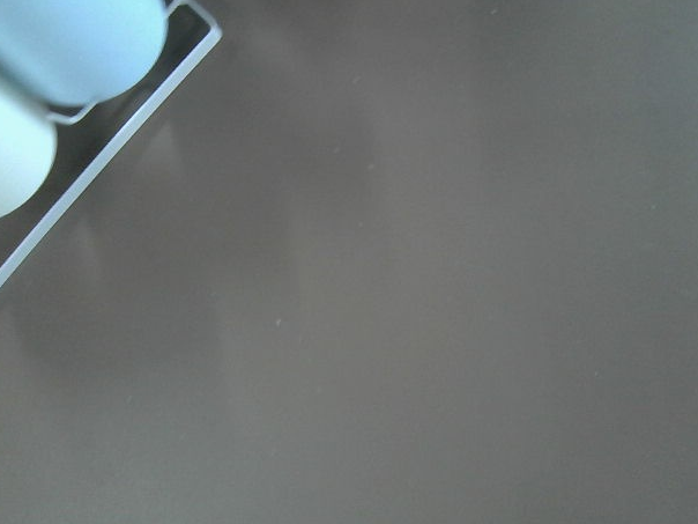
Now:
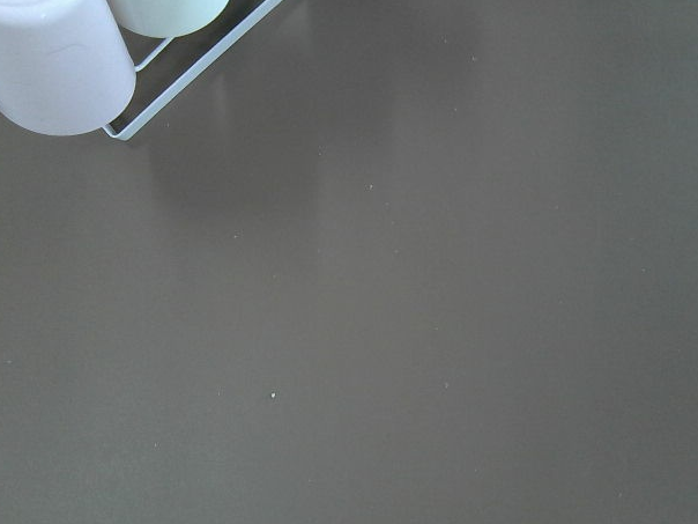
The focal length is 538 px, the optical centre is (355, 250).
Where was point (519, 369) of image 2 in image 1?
[496, 447]
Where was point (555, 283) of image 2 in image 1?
[527, 355]
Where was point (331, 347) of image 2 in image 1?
[295, 438]
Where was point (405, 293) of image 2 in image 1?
[371, 374]
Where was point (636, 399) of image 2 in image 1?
[617, 470]
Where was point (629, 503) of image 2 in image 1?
out of view
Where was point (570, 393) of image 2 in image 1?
[550, 469]
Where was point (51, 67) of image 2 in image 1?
out of view
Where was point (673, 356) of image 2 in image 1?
[652, 423]
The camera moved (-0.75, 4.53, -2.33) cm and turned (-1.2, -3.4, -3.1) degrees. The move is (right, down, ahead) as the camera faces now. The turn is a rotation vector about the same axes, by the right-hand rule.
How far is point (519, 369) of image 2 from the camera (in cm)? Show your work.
Same point in image 1: (496, 447)
Lens distortion: small
Corrected for the turn = (496, 447) rotated by (1.2, 3.4, 3.1) degrees = (519, 446)
Parallax in y = 446 - 369 = 77 px
Pixels from centre = 446 - 250 = 196 px
Depth = (focal length * move down - pixels from centre * move ahead) / parallax = (538 * 4.53 - 196 * (-2.33)) / 77 = (2437.14 - (-456.68)) / 77 = 2893.82 / 77 = 37.6 cm
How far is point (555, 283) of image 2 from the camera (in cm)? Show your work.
Same point in image 1: (527, 355)
Lens distortion: small
Corrected for the turn = (527, 355) rotated by (1.2, 3.4, 3.1) degrees = (556, 356)
Parallax in y = 356 - 283 = 73 px
Pixels from centre = 356 - 250 = 106 px
Depth = (focal length * move down - pixels from centre * move ahead) / parallax = (538 * 4.53 - 106 * (-2.33)) / 73 = (2437.14 - (-246.98)) / 73 = 2684.12 / 73 = 36.8 cm
